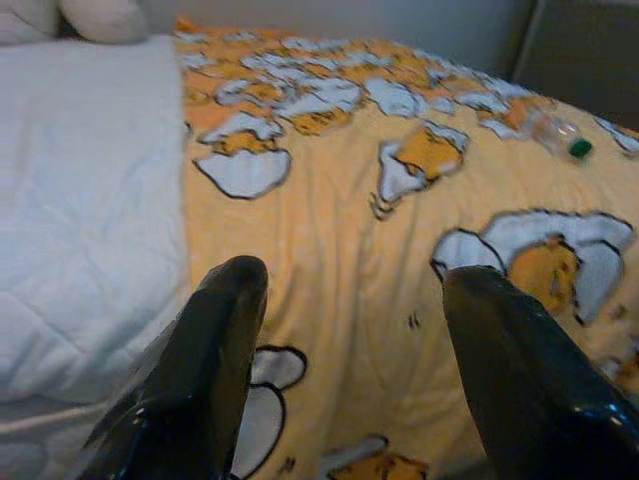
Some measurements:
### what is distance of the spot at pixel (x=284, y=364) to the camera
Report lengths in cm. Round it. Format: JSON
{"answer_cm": 39}

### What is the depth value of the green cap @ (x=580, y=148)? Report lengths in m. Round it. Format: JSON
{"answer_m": 0.63}

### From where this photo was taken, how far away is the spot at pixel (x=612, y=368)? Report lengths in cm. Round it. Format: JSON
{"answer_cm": 59}

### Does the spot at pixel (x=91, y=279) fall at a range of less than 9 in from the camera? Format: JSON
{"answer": false}

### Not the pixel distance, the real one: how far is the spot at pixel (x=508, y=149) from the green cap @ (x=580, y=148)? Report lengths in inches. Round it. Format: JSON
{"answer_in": 4}

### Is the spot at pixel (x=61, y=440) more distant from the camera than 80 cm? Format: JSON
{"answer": false}

